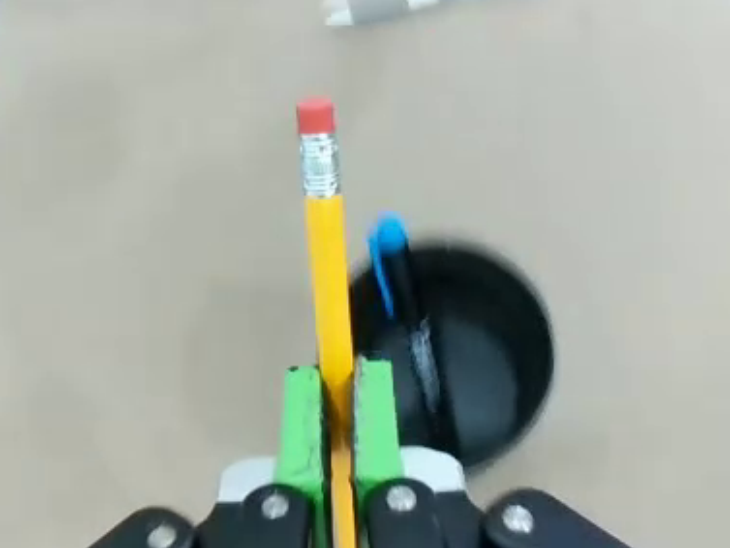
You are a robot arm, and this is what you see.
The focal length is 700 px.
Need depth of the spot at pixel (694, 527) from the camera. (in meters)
0.297 m

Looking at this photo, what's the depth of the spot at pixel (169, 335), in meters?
0.352 m

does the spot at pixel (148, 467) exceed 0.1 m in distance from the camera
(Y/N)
Y

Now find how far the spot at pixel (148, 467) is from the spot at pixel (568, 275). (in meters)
0.230 m

